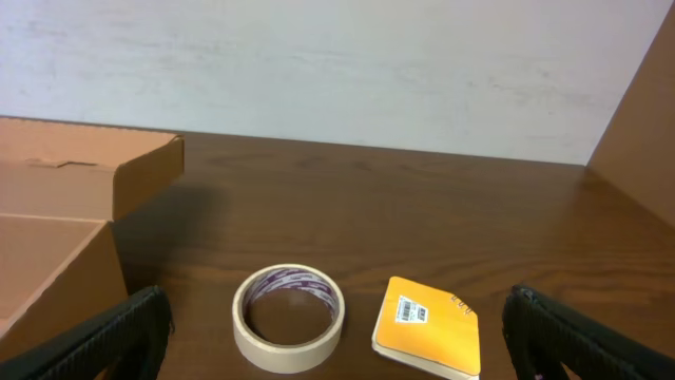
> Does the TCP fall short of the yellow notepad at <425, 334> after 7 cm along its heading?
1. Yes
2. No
1.
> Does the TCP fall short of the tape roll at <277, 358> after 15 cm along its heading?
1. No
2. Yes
1.
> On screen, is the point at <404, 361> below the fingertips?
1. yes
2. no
1.
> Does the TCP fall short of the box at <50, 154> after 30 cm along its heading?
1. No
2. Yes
1.
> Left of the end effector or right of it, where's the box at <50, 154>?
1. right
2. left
2.
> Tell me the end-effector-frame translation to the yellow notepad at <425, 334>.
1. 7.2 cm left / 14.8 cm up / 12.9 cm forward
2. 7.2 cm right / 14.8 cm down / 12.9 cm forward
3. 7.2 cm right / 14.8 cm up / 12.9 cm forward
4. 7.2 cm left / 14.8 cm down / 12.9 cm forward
2.
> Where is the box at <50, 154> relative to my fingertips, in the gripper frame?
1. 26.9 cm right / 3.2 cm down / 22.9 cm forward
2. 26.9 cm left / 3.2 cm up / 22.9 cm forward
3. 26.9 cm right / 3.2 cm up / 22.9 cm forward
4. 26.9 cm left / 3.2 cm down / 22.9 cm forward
4.
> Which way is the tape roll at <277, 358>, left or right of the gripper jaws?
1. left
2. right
1.
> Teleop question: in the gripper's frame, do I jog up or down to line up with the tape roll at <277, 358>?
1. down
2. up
1.
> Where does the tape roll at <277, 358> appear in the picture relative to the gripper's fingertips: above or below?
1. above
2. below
2.
